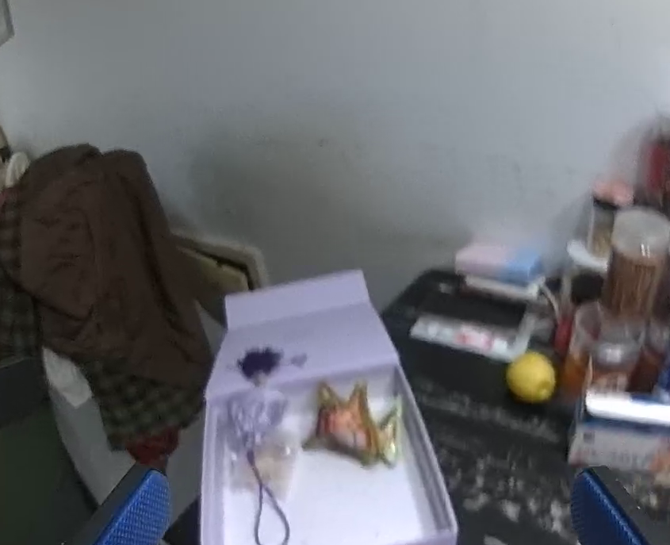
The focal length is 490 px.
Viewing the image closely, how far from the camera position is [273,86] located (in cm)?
81.8

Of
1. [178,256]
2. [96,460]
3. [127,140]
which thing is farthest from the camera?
[127,140]

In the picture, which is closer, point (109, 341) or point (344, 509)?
point (344, 509)

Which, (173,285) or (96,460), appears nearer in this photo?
(96,460)

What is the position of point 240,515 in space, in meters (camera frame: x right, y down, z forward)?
(-0.098, 0.239, 0.438)

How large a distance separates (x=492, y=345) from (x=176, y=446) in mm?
635

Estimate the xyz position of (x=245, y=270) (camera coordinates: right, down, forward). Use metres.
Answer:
(-0.209, -0.005, 1.130)

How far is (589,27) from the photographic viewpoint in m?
0.466

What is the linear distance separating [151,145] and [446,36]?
82.7cm

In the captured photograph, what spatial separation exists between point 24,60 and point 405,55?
1.564 metres

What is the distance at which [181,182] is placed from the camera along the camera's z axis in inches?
45.11

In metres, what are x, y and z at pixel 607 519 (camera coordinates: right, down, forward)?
(0.057, 0.051, 0.081)

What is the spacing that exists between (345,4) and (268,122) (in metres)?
0.285

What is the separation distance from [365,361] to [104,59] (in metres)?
1.090

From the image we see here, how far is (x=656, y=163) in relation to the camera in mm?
456

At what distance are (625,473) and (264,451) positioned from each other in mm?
372

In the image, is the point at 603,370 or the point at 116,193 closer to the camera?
the point at 603,370

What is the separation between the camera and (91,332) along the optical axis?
88.6cm

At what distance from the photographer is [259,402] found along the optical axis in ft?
1.545

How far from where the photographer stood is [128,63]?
104.6 centimetres

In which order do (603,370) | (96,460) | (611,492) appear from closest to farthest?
(611,492)
(603,370)
(96,460)

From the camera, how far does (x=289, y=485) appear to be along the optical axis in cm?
46.3

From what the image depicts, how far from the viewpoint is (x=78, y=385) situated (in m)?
0.893
